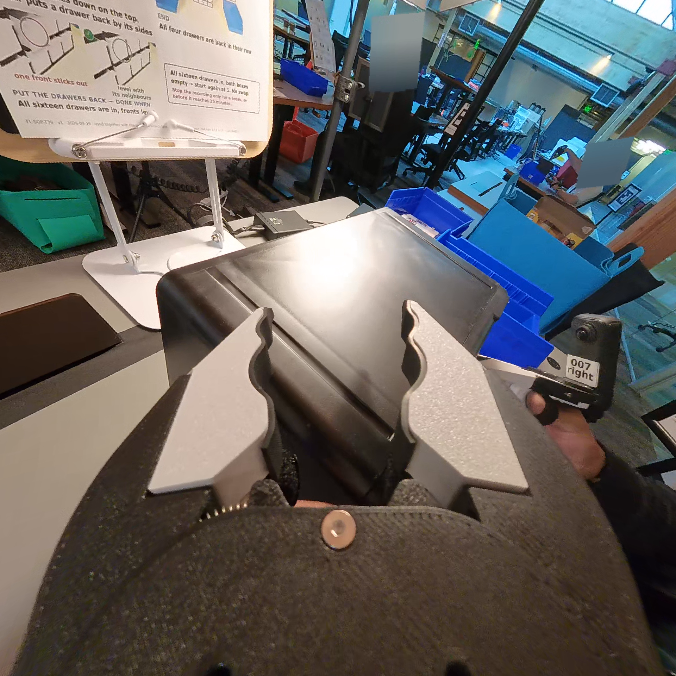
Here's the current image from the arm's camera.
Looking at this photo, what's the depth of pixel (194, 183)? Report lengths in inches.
Maybe 83.5 in.
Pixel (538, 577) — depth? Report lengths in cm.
Roughly 4.5 cm from the viewpoint.
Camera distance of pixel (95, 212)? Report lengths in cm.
The camera is 138.4 cm from pixel (95, 212).
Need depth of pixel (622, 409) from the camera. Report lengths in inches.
The depth is 90.0 in.
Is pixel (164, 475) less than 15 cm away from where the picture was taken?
Yes
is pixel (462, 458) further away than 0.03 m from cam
Yes
